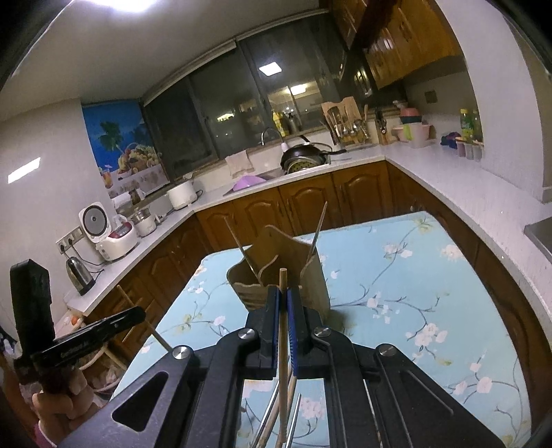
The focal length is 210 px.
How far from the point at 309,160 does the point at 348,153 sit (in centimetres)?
32.8

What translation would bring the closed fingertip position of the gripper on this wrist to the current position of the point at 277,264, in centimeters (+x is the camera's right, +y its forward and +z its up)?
(-0.6, 22.1, -1.0)

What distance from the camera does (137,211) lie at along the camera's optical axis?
134.1 cm

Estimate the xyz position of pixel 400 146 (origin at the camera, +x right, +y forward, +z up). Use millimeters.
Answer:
(823, 1203, 623)

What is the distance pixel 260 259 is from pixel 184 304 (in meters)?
0.329

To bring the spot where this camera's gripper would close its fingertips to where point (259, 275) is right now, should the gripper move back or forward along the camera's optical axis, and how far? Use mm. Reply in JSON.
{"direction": "forward", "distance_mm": 189}

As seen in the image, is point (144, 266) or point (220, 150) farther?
point (220, 150)

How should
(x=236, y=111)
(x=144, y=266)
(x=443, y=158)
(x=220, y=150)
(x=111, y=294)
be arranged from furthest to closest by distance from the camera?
(x=220, y=150)
(x=236, y=111)
(x=144, y=266)
(x=111, y=294)
(x=443, y=158)

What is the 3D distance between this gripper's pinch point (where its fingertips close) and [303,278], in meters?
0.159

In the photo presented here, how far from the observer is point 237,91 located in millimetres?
1672

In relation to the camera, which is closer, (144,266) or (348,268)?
(348,268)

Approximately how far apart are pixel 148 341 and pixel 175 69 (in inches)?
96.11

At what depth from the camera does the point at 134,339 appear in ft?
2.764

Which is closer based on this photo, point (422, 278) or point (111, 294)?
point (422, 278)

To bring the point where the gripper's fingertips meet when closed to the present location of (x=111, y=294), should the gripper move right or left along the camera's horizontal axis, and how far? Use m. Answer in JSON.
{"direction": "left", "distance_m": 0.859}

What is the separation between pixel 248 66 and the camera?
1525mm

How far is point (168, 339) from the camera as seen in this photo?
42.7 centimetres

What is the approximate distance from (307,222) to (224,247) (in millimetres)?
713

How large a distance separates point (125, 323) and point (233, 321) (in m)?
0.298

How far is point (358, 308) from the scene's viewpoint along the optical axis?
1.156ft

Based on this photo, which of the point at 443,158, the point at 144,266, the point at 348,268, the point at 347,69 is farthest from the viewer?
the point at 347,69

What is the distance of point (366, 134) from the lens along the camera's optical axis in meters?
1.368

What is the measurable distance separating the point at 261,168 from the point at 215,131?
676 mm

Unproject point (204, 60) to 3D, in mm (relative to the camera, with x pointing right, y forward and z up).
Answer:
(-761, 1484, 1767)

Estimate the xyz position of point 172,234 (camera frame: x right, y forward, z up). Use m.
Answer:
(-0.738, 1.326, 0.014)

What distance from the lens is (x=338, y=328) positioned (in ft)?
1.090

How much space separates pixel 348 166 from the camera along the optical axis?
1.184 metres
